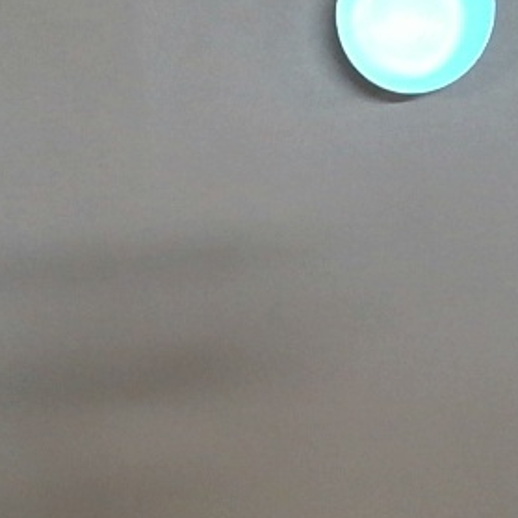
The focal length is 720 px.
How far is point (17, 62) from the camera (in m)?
0.599
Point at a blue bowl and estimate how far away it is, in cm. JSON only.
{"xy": [414, 10], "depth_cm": 57.6}
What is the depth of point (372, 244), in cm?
61.9
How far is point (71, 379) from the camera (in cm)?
65.8
